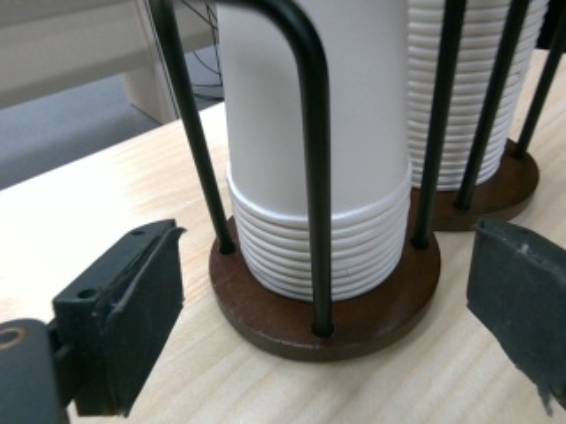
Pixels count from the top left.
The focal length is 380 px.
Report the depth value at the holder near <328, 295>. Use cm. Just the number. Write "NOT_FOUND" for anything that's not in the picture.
13.1
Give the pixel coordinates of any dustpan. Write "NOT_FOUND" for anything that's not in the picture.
NOT_FOUND
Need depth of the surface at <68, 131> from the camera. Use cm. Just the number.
189.8
